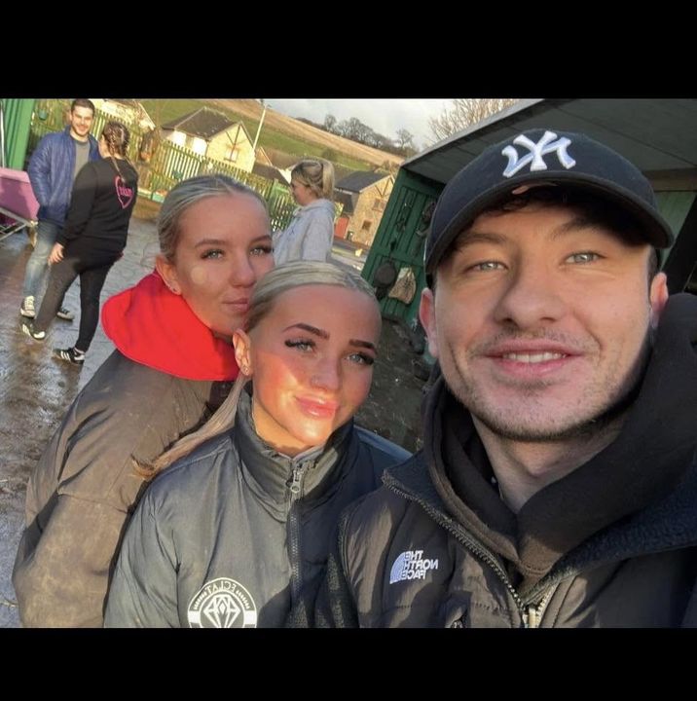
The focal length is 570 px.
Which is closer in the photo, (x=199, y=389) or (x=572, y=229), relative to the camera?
(x=572, y=229)

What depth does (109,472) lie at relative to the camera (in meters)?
1.55

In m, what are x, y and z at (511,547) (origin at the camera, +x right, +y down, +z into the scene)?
(0.31, 0.37, 1.09)

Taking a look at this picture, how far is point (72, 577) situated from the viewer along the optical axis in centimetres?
152

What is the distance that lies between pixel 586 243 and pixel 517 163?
0.22 meters

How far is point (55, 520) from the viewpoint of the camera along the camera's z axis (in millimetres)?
1514

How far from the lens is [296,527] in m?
1.53

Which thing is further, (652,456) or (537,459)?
(537,459)

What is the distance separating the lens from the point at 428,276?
57.2 inches

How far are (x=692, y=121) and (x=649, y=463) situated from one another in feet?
10.7

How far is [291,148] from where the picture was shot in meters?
69.0

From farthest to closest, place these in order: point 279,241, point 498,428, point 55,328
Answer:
point 55,328
point 279,241
point 498,428

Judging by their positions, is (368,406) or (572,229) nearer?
(572,229)

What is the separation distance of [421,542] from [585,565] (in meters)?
0.35

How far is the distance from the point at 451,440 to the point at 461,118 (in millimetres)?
32634

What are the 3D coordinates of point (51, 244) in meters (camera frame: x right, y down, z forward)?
(-2.76, -0.98, 5.33)

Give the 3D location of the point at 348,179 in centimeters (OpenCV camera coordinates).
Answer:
(-5, -1882, 6319)

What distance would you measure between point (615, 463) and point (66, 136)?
219 inches

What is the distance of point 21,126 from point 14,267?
4025 mm

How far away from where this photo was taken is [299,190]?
452cm

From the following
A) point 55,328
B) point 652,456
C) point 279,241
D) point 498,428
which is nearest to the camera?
point 652,456

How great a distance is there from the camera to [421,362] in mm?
9320

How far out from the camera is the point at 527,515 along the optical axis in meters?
1.08
